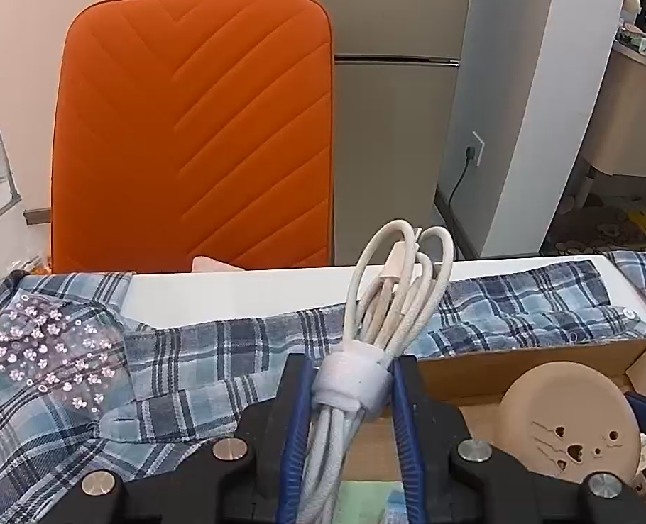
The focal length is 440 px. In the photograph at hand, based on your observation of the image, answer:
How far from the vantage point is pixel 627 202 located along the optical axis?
1.81 m

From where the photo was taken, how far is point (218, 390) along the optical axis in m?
0.25

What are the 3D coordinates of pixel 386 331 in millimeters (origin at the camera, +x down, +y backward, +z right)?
(20, -123, 18)

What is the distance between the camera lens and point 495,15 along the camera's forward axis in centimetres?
106.6

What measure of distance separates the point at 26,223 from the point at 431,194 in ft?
5.37

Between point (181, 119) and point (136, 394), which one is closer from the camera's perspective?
point (136, 394)

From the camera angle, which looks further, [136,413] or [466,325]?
[466,325]

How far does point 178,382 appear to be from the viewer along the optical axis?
25.1 cm

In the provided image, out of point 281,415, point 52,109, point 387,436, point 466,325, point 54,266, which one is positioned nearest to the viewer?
point 281,415

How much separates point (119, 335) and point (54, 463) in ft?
0.34

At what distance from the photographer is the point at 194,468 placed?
71 mm

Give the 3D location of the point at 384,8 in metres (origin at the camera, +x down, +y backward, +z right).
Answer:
(-0.498, -0.745, 0.115)

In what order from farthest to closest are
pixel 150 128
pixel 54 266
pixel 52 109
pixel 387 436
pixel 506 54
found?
1. pixel 52 109
2. pixel 506 54
3. pixel 54 266
4. pixel 150 128
5. pixel 387 436

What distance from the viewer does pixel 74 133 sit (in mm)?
469

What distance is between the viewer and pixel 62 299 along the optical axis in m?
0.27

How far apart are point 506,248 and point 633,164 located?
0.54 meters

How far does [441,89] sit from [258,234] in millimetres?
615

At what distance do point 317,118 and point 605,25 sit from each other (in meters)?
0.97

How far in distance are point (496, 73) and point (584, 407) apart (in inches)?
47.27

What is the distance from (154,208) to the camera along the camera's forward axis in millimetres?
515

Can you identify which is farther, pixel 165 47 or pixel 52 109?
pixel 52 109

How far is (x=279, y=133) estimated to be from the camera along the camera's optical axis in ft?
1.44

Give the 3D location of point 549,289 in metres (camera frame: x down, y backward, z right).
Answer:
(0.024, -0.331, 0.190)
